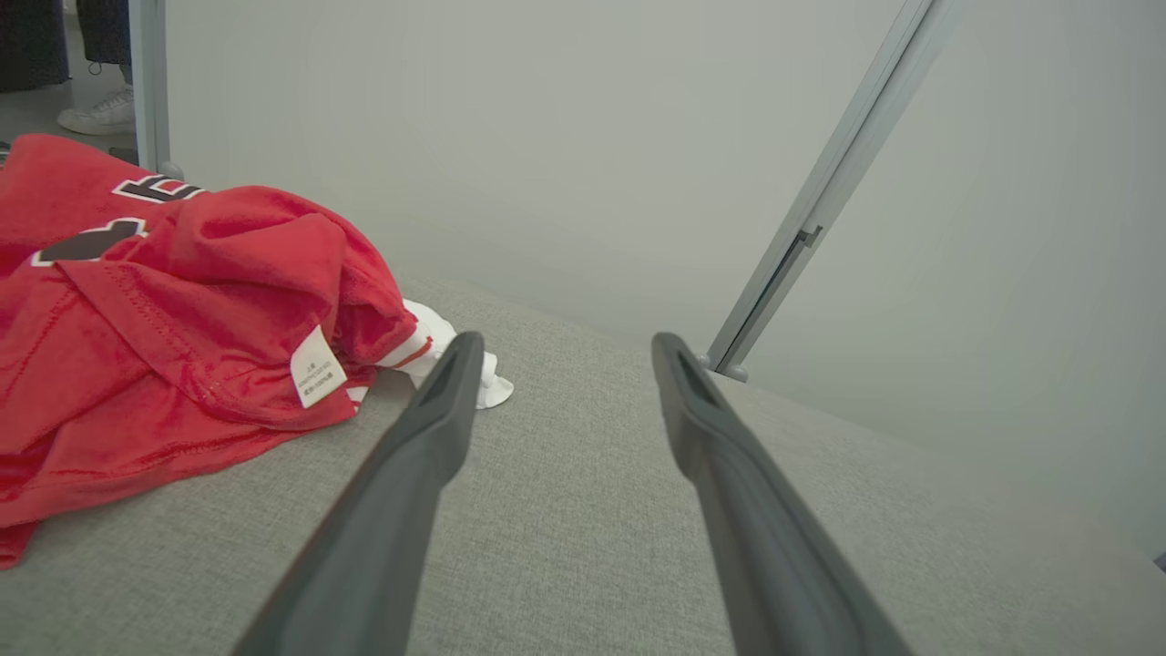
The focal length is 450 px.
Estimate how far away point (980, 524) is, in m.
0.369
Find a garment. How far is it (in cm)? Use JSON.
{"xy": [156, 331], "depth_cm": 20.3}
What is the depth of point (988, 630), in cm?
26.5
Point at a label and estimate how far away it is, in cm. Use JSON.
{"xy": [317, 372], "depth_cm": 21.0}
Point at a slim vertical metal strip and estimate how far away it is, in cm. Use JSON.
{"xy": [925, 24], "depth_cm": 52.6}
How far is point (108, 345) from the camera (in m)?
0.189
